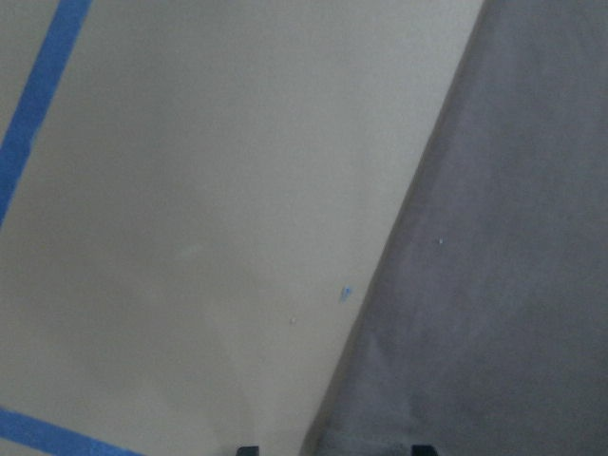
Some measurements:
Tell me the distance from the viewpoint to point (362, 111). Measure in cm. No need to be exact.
16 centimeters
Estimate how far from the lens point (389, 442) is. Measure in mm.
161 millimeters
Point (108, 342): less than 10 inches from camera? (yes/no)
yes
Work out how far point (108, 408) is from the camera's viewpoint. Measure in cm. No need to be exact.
16 centimeters
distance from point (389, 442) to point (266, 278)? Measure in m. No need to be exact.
0.07 meters
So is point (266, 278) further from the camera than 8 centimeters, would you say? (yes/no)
yes
